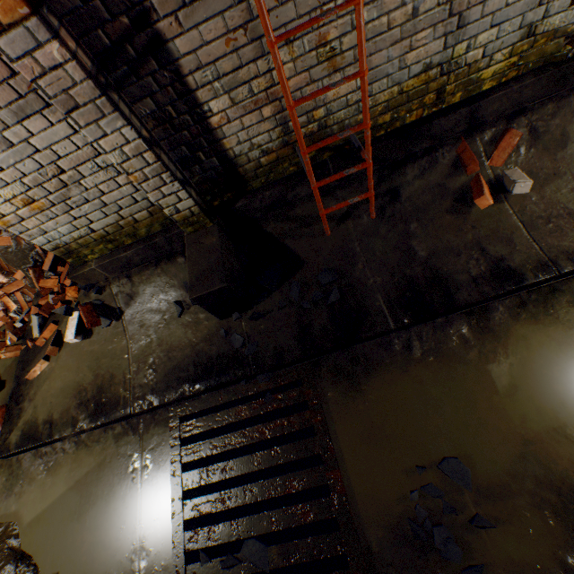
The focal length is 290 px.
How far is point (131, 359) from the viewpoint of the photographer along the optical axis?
2.92 metres

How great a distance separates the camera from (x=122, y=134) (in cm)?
179

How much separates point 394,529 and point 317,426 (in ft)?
2.54

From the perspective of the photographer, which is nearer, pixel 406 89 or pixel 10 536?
pixel 406 89

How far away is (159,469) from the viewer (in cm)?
253

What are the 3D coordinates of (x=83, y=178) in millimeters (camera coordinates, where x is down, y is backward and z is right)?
(-827, -2197, -1555)

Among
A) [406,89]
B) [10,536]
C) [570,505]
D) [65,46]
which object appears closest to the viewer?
[65,46]

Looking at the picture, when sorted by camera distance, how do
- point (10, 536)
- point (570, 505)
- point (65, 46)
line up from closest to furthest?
1. point (65, 46)
2. point (570, 505)
3. point (10, 536)

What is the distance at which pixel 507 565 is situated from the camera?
5.51 ft

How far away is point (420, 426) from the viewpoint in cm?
210

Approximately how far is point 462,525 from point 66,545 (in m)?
3.17

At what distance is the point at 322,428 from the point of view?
2.24 meters

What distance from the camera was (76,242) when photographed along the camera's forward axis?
2.70 metres

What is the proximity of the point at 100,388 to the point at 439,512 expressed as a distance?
310 cm

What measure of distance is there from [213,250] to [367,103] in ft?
5.12

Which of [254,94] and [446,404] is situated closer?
[254,94]

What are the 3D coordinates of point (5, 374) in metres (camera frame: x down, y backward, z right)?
(1.10, -3.61, -3.54)

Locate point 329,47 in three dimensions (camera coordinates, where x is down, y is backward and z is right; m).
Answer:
(-1.54, -1.84, 0.27)

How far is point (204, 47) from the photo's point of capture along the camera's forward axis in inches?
66.8

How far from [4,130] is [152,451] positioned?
2672mm

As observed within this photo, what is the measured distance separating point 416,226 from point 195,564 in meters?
3.19

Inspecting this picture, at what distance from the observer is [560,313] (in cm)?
214
